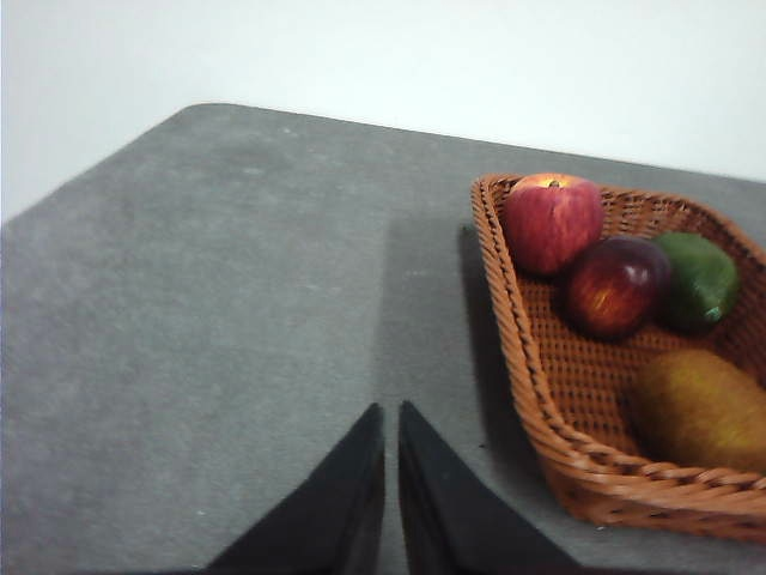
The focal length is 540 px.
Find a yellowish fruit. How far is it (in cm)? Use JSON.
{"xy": [700, 407], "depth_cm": 24.9}
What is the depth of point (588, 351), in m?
0.337
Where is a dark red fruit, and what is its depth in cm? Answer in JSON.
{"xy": [614, 285], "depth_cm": 31.8}
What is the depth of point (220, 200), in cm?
46.2
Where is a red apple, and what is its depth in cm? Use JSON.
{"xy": [553, 222], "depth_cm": 36.2}
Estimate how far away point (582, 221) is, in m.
0.364
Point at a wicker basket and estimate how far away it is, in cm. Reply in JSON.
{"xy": [528, 395], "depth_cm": 21.8}
